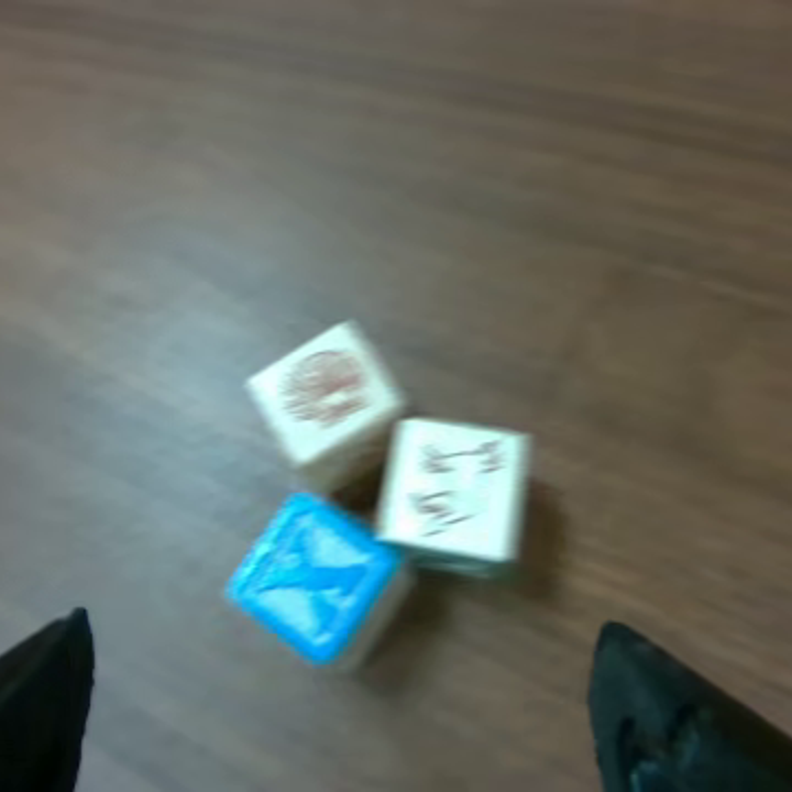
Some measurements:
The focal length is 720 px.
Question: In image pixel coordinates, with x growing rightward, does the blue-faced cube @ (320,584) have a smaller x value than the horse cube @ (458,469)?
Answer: Yes.

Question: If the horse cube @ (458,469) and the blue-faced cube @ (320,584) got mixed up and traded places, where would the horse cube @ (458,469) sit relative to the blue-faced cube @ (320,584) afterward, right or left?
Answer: Left.

